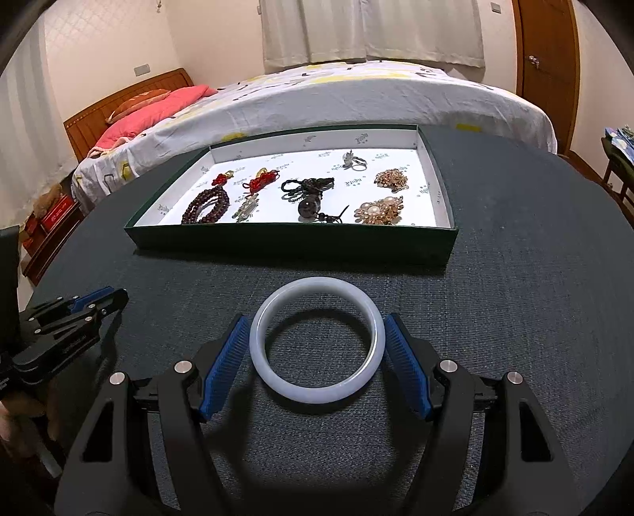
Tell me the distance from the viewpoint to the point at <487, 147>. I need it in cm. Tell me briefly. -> The depth of the point at <487, 147> is 31.2 cm.
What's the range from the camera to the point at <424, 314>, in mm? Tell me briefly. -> The depth of the point at <424, 314> is 138 mm.
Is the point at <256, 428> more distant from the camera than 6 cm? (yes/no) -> Yes.
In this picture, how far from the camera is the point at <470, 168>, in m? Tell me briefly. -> The camera is separated from the point at <470, 168> by 0.255 m.
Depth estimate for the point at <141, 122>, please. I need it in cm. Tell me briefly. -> Relative to the camera, the point at <141, 122> sits at a depth of 88.9 cm.
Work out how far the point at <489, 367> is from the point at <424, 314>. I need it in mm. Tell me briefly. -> Between the point at <489, 367> and the point at <424, 314>, the distance is 55 mm.
